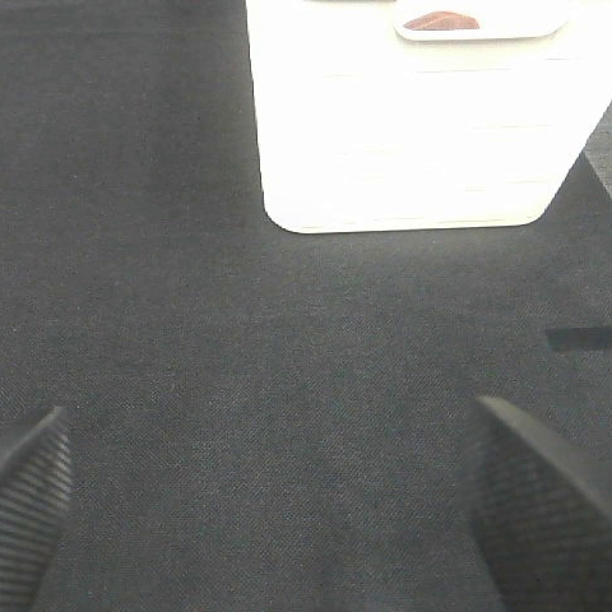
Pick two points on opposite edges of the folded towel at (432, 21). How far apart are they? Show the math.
Real span: about 3.5 cm
Edge pixels: (409, 21), (476, 21)
Span in pixels = 476 - 409 = 67 px
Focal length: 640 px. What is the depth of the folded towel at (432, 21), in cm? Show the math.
Distance = focal length * real span / span in pixels = 640 * 3.5 / 67 = 33.4 cm
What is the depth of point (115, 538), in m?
0.34
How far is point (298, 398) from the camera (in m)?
0.40
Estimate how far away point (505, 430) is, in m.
0.10
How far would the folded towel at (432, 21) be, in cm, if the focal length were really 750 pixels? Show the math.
Distance = focal length * real span / span in pixels = 750 * 3.5 / 67 = 39.2 cm
